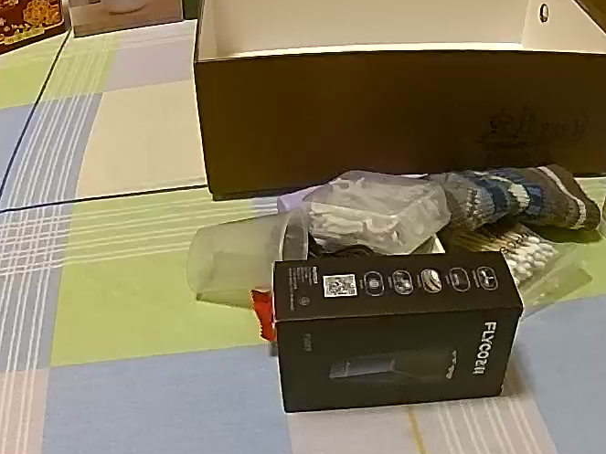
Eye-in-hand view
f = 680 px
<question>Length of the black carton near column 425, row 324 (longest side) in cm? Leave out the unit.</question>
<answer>12.5</answer>
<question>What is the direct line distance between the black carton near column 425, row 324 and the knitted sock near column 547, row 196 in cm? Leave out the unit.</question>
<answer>18.3</answer>
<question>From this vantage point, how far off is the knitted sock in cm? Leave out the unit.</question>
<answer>47.7</answer>
